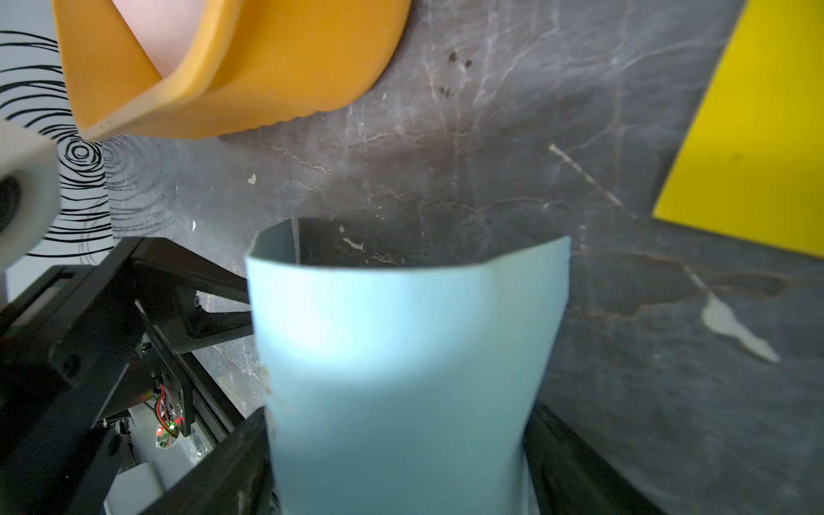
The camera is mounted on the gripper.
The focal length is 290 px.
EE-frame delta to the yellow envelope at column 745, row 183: 7.3 centimeters to the right; 7.3 centimeters up; 0.0 centimeters back.
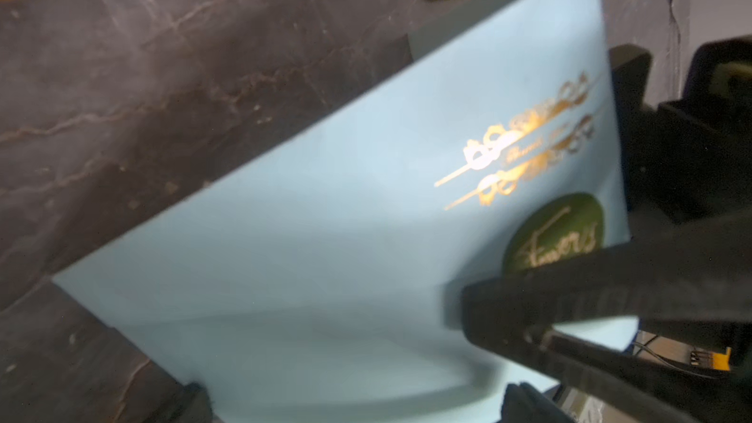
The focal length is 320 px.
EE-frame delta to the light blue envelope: 1.9 centimeters to the right; 6.0 centimeters up; 0.7 centimeters forward.
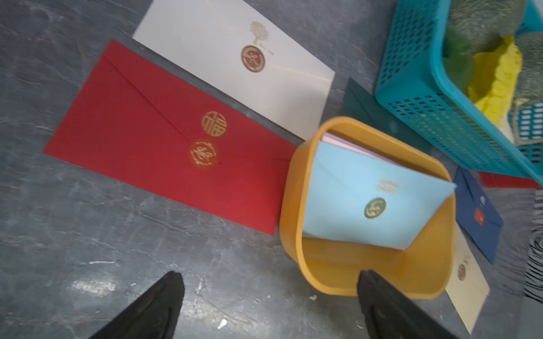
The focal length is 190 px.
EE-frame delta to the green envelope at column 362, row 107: 14.5 centimeters to the right; 3.7 centimeters up; 24.0 centimeters forward.
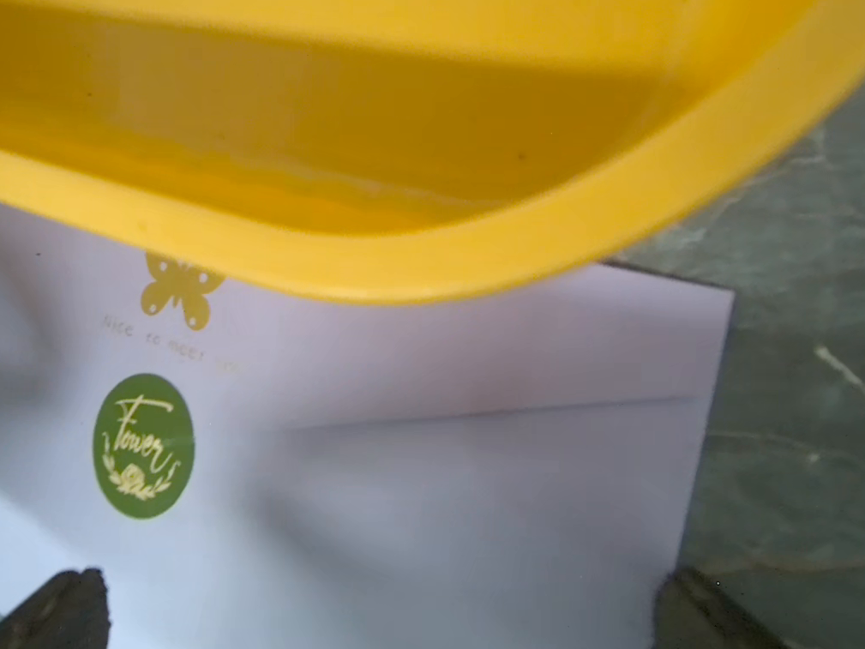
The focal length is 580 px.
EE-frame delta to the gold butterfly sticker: 5.0 centimeters to the left; 2.2 centimeters up; 6.2 centimeters forward.
